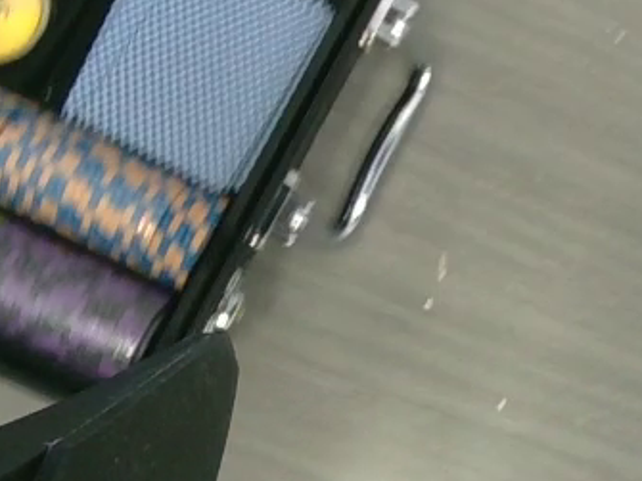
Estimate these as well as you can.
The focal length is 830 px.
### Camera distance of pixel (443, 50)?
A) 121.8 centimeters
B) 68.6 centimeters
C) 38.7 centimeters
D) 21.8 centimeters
C

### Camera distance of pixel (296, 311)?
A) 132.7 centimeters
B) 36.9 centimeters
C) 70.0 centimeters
B

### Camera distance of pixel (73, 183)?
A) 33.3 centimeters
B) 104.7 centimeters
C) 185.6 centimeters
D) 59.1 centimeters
A

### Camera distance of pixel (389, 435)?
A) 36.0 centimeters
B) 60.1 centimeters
A

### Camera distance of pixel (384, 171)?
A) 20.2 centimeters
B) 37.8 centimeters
B

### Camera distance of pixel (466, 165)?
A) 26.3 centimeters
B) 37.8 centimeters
B

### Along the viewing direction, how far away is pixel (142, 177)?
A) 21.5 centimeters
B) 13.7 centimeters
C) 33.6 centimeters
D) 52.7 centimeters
C

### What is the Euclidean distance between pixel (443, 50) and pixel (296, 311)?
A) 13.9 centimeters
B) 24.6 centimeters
A

